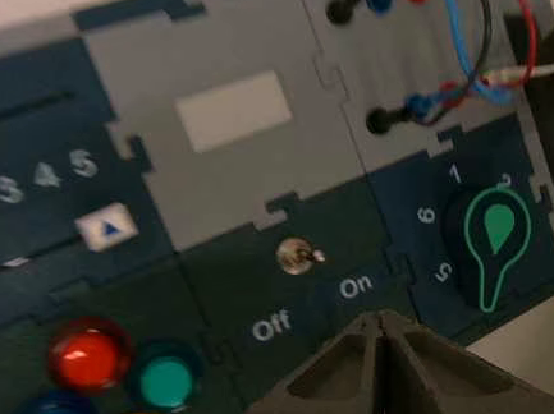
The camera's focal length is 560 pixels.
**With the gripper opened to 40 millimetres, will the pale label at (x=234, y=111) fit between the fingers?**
yes

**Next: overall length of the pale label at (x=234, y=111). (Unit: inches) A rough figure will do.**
2

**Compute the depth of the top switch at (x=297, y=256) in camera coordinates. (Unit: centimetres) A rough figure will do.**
26

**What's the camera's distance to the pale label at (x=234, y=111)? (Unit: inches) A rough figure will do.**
10

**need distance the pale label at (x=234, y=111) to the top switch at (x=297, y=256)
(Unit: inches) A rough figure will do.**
3

